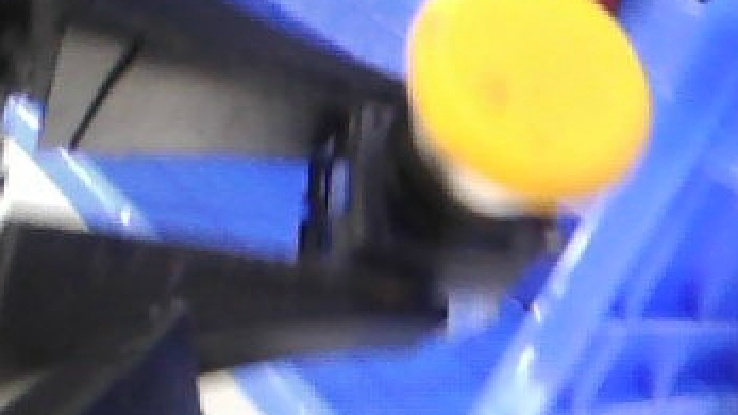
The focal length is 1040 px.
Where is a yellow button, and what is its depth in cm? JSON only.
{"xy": [528, 84], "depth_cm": 14.2}
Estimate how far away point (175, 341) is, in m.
0.108
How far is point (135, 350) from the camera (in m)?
0.100
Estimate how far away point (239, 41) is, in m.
0.167
